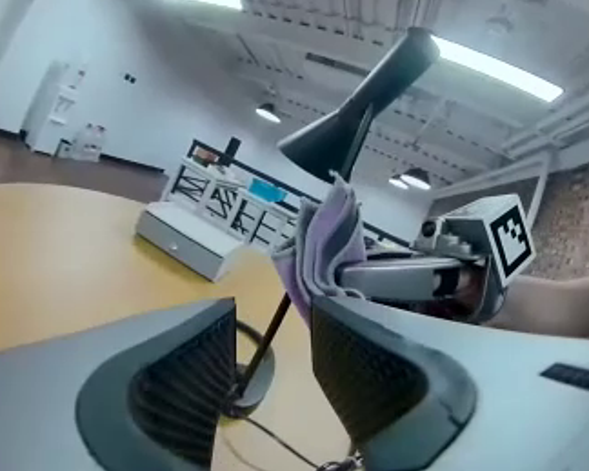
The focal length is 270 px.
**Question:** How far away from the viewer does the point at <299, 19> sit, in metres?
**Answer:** 2.596 metres

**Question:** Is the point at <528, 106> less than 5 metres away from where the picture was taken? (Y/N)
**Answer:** Y

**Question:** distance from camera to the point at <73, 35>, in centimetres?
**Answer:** 192.8 centimetres

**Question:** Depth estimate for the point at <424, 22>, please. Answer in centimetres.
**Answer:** 190.6 centimetres

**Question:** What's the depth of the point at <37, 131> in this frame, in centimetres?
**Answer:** 207.6 centimetres

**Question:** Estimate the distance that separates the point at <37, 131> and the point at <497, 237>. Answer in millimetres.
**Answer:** 3579 millimetres

